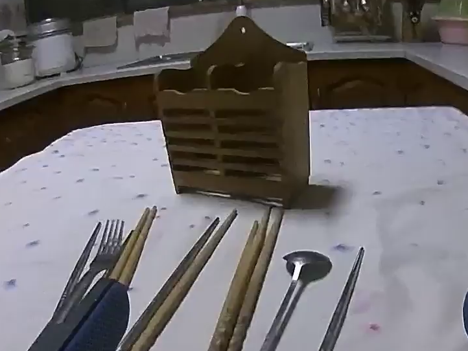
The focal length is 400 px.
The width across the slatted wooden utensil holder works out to 16 cm.
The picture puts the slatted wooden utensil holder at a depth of 37 cm.
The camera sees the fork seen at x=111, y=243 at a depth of 33 cm.
